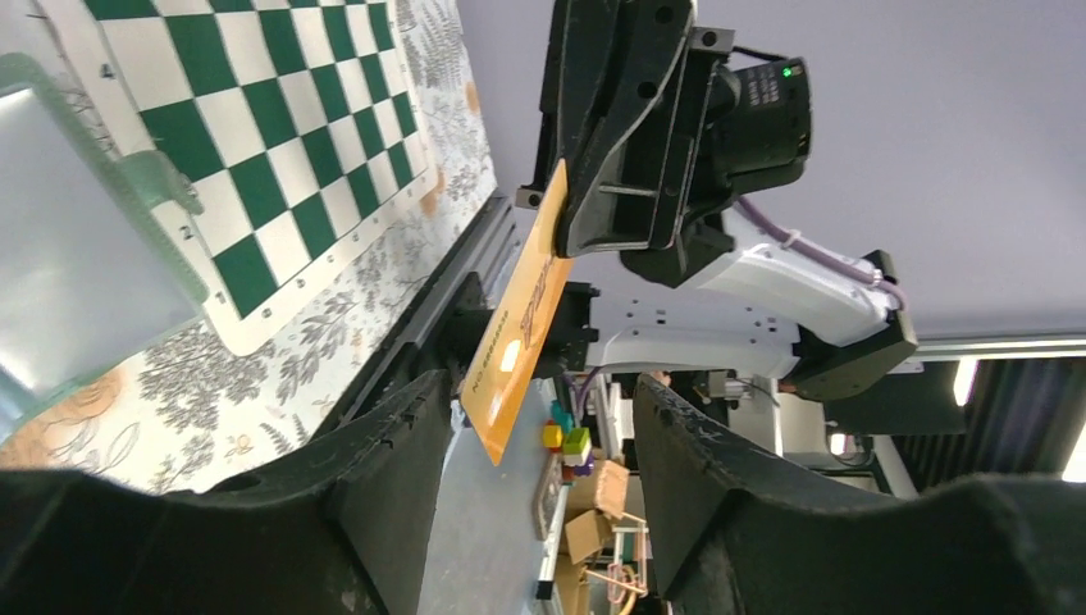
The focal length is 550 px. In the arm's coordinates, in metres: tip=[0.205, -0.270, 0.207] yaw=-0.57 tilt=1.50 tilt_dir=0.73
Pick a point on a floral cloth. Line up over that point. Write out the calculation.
Floral cloth: at (194, 413)
Spot straight below the gripper: (477, 387)
Error right in the picture ~ 0.075 m (measured in the arm's xy plane; from this camera angle, the point appears left of the landing spot)
Error up in the picture ~ 0.021 m (measured in the arm's xy plane; from this camera angle, the point appears below the landing spot)
Picture right, in the arm's axes = (cos(yaw), sin(yaw)) = (cos(-0.57), sin(-0.57)) = (0.842, -0.540)
Picture up, in the arm's axes = (-sin(yaw), cos(yaw)) = (0.540, 0.842)
Move = error right * picture right + error up * picture up = 0.075 * (0.842, -0.540) + 0.021 * (0.540, 0.842) = (0.074, -0.023) m
Goal = tip + move = (0.205, -0.270) + (0.074, -0.023) = (0.279, -0.293) m
Distance to move = sqrt(0.074**2 + (-0.023)**2) = 0.077 m
Lined up already (within 0.02 m)? 0.077 >= 0.02, so no
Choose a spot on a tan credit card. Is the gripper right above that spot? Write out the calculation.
Tan credit card: at (507, 355)
Spot straight below the gripper: (477, 387)
Error right in the picture ~ 0.007 m
Error up in the picture ~ 0.012 m
Picture right, in the arm's axes = (cos(yaw), sin(yaw)) = (cos(-0.57), sin(-0.57)) = (0.842, -0.540)
Picture up, in the arm's axes = (-sin(yaw), cos(yaw)) = (0.540, 0.842)
Move = error right * picture right + error up * picture up = 0.007 * (0.842, -0.540) + 0.012 * (0.540, 0.842) = (0.012, 0.006) m
Goal = tip + move = (0.205, -0.270) + (0.012, 0.006) = (0.217, -0.264) m
Distance to move = sqrt(0.012**2 + 0.006**2) = 0.013 m
Lined up (within 0.02 m)? 0.013 < 0.02, so yes
